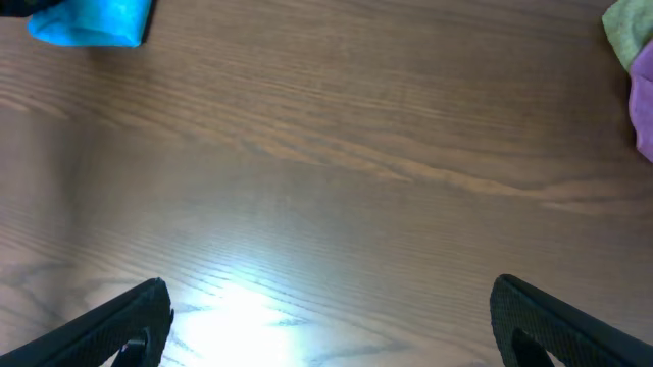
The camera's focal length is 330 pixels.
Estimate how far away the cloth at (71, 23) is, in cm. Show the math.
Real size ≈ 14.2 cm
Edge pixels: (29, 23), (146, 23)
Size in pixels = 146 - 29 = 117 px
Distance from the camera = focal length · real size / size in pixels = 330 · 14.2 / 117 = 40.1 cm
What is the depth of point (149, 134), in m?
0.421
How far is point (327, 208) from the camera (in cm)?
38.7
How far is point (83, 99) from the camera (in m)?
0.437
